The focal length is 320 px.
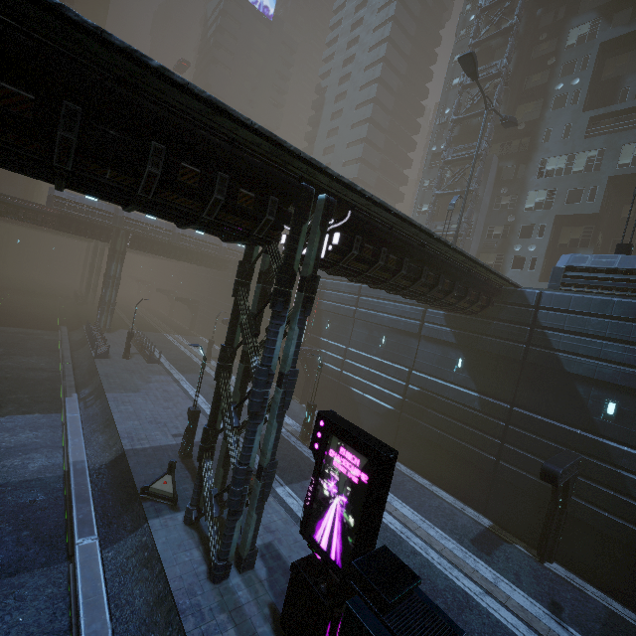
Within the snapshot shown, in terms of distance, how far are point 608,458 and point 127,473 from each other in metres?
20.4

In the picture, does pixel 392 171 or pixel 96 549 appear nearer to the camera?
pixel 96 549

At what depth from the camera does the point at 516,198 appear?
30.8 metres

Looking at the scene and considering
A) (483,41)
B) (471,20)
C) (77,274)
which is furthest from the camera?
(77,274)

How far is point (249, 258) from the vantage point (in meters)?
11.1

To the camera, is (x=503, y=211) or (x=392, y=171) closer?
(x=503, y=211)

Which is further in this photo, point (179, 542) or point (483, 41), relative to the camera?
point (483, 41)

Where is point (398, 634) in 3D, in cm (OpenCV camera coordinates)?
(143, 558, 561)

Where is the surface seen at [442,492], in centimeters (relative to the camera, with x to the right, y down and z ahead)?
(705, 985, 1797)

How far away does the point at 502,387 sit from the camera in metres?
16.7

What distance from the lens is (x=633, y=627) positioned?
1148 cm

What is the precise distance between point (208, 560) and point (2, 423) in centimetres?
1490

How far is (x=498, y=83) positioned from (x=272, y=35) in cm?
5750

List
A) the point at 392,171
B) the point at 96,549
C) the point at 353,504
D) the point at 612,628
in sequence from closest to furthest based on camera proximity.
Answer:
the point at 353,504 < the point at 96,549 < the point at 612,628 < the point at 392,171

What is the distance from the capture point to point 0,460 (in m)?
14.1

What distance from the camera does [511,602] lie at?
37.1 feet

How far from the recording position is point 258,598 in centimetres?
938

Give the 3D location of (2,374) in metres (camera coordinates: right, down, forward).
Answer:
(-22.48, 4.00, 22.66)

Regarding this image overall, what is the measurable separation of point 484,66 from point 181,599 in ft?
150

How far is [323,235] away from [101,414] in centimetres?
1809

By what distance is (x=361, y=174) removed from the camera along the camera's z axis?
4844cm

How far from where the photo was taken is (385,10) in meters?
48.3

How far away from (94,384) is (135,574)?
17.0 meters
